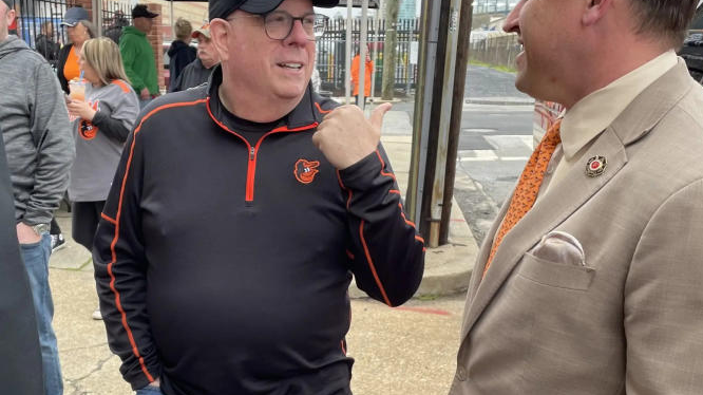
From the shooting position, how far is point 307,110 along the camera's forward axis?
1.93 m

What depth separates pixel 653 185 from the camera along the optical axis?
3.53 ft

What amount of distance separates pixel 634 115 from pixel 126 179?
1278 mm

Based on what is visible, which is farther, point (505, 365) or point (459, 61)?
point (459, 61)

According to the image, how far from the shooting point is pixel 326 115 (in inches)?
74.1

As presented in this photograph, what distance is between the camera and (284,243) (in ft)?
5.83

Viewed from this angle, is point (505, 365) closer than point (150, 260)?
Yes

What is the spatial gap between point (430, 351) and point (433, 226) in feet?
5.16

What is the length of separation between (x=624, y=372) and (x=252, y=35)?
3.98ft

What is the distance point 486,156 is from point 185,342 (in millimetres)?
10915

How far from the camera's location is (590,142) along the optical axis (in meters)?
1.24

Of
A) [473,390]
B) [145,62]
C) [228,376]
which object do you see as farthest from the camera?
[145,62]

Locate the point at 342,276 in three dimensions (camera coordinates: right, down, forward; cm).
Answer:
(-2, 20, 189)

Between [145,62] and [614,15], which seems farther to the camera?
[145,62]

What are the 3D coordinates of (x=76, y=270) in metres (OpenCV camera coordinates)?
(-2.15, 0.57, 5.65)

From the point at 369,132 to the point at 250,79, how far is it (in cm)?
36

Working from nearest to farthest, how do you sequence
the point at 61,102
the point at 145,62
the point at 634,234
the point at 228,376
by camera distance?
the point at 634,234 → the point at 228,376 → the point at 61,102 → the point at 145,62

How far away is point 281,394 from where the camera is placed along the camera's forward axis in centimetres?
180

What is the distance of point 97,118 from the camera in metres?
4.20

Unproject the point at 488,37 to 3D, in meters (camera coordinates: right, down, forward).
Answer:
(11.51, -13.50, 62.40)

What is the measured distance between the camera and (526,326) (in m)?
1.19

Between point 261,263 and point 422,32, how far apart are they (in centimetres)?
400

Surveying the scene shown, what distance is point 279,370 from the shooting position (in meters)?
1.79
